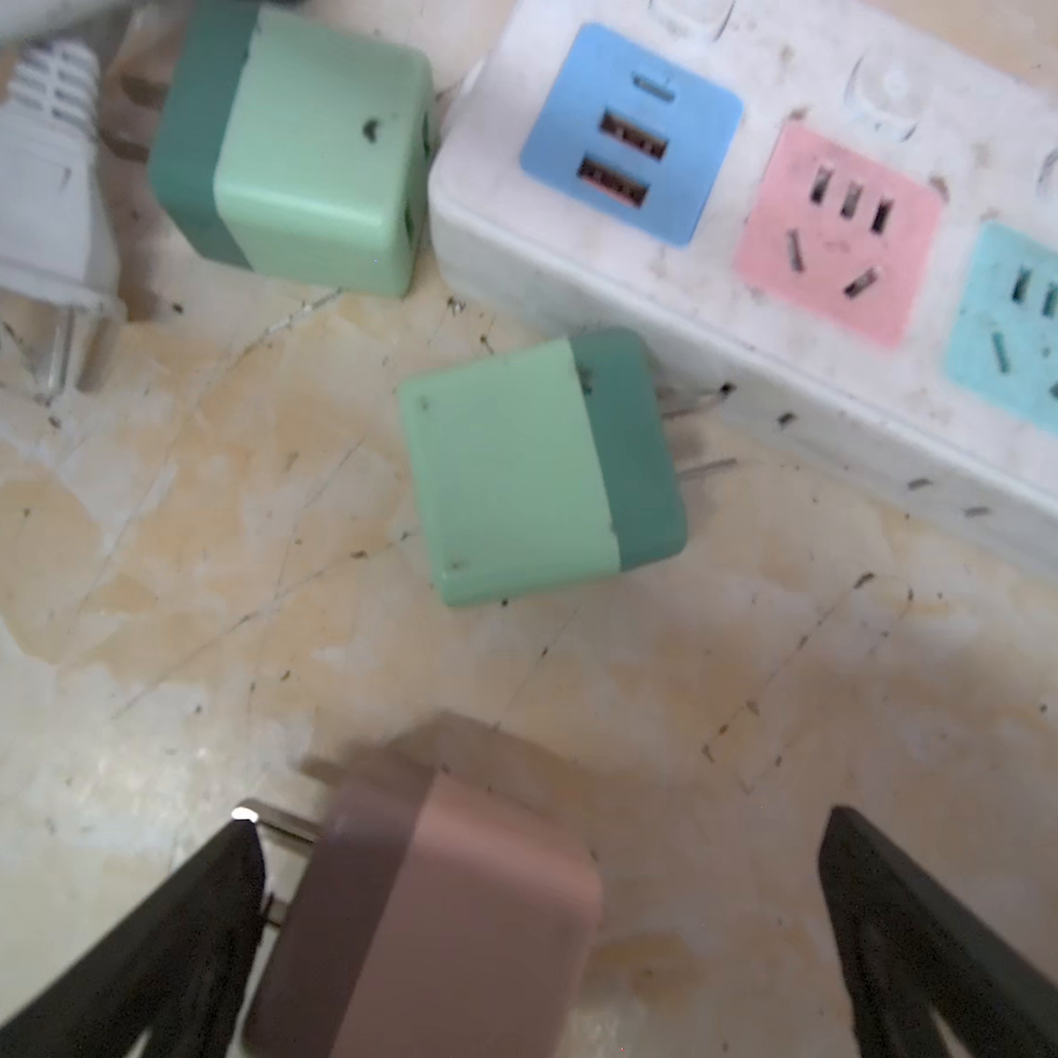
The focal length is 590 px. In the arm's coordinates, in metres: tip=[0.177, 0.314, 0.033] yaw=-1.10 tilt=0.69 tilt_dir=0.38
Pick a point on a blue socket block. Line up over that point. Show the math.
Blue socket block: at (634, 130)
Where the gripper would land: (529, 853)
Gap right in the picture ≈ 0.020 m
Gap up in the picture ≈ 0.118 m
Picture right, in the arm's axes = (cos(yaw), sin(yaw)) = (cos(-1.10), sin(-1.10)) = (0.454, -0.891)
Picture up, in the arm's axes = (-sin(yaw), cos(yaw)) = (0.891, 0.454)
Move = gap right × picture right + gap up × picture up = 0.020 × (0.454, -0.891) + 0.118 × (0.891, 0.454) = (0.114, 0.036) m
New position = tip + move = (0.177, 0.314) + (0.114, 0.036) = (0.291, 0.350) m
Length of the move = √(0.114² + 0.036²) = 0.120 m
Lined up already (within 0.02 m)? 0.120 ≥ 0.02, so no
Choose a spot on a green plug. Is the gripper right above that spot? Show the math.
Green plug: at (546, 479)
Where the gripper would land: (529, 853)
Gap right in the picture ≈ 0.003 m
Gap up in the picture ≈ 0.057 m
Picture right, in the arm's axes = (cos(yaw), sin(yaw)) = (cos(-1.10), sin(-1.10)) = (0.454, -0.891)
Picture up, in the arm's axes = (-sin(yaw), cos(yaw)) = (0.891, 0.454)
Move = gap right × picture right + gap up × picture up = 0.003 × (0.454, -0.891) + 0.057 × (0.891, 0.454) = (0.052, 0.023) m
New position = tip + move = (0.177, 0.314) + (0.052, 0.023) = (0.229, 0.337) m
Length of the move = √(0.052² + 0.023²) = 0.057 m
Lined up (within 0.02 m)? 0.057 ≥ 0.02, so no
